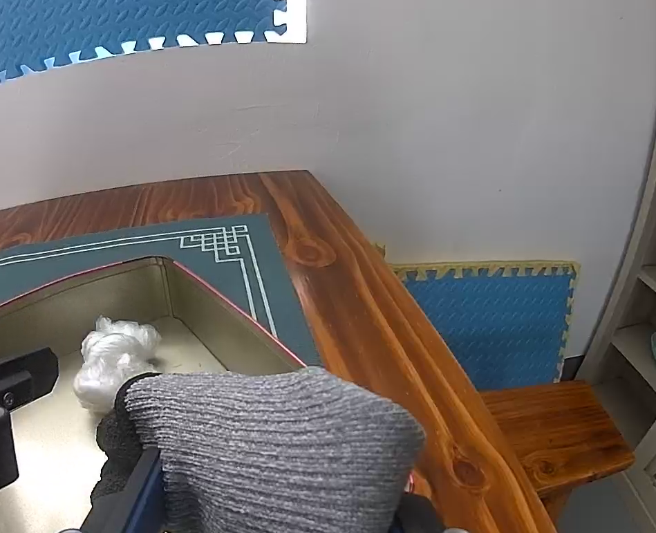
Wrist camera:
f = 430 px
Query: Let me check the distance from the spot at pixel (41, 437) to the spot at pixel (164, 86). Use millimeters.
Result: About 557 millimeters, straight-line.
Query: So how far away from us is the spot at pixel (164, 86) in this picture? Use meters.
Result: Looks like 0.589 meters.
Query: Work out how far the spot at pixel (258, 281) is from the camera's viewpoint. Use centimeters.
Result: I'd say 37.1 centimeters.
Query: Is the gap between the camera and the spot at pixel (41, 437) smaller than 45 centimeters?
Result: yep
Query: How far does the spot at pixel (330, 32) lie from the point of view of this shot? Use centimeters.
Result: About 61.5 centimeters.
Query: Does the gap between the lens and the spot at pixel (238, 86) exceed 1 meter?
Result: nope
